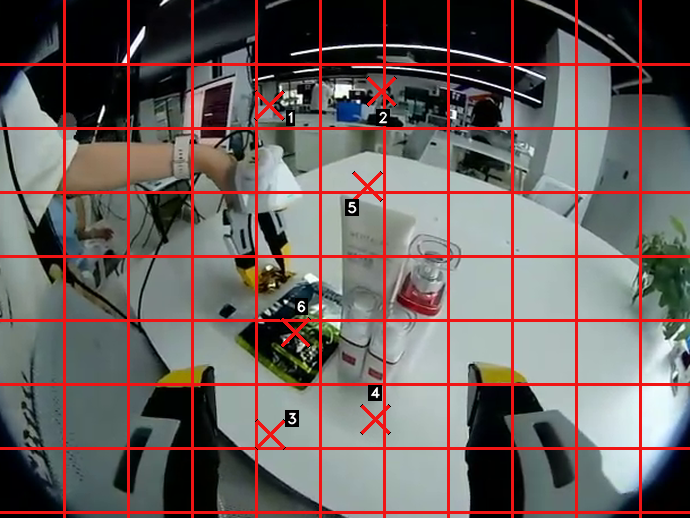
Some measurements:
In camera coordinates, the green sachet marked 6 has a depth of 29.2 cm.
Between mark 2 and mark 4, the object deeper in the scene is mark 2.
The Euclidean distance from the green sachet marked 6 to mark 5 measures 55.0 cm.
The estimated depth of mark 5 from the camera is 71.9 cm.
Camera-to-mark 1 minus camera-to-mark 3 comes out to 276.8 cm.
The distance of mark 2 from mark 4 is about 637.3 cm.
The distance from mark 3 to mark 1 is 387.0 cm.
